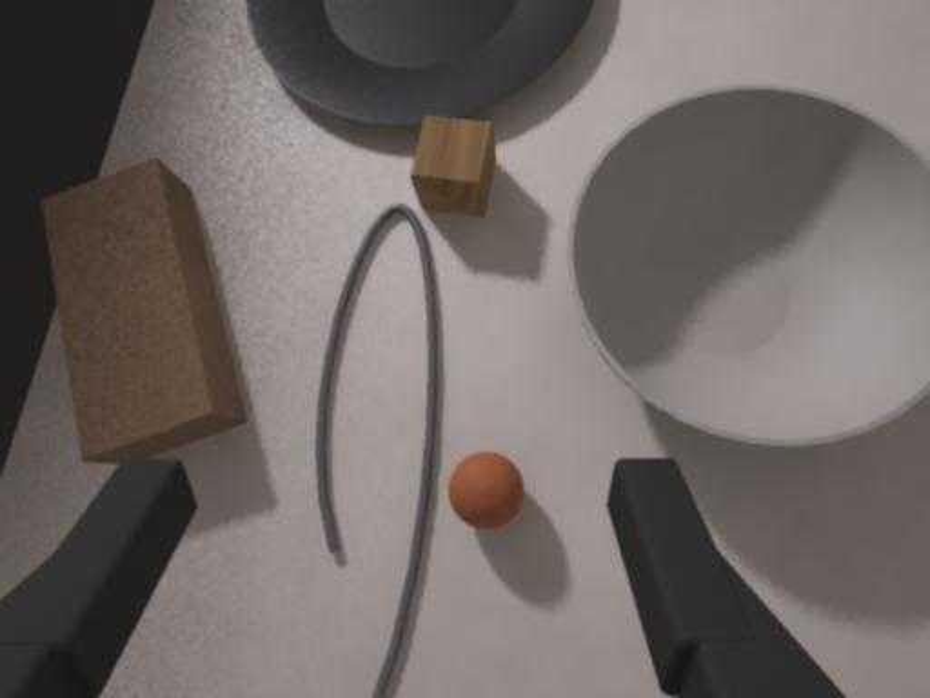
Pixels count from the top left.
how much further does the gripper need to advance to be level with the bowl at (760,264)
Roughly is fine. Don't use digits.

two hundred fifty-six millimetres

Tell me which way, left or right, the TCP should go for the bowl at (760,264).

right

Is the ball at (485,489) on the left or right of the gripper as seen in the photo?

right

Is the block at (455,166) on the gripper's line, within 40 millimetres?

yes

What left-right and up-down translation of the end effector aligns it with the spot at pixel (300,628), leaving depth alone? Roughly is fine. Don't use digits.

left by eighty-four millimetres; down by two hundred forty-two millimetres

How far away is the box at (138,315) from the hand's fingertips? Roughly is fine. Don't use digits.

three hundred fourteen millimetres

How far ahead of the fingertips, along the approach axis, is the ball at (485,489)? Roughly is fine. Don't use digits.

one hundred forty-four millimetres

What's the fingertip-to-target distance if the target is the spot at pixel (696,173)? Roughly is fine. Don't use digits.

three hundred twenty-seven millimetres

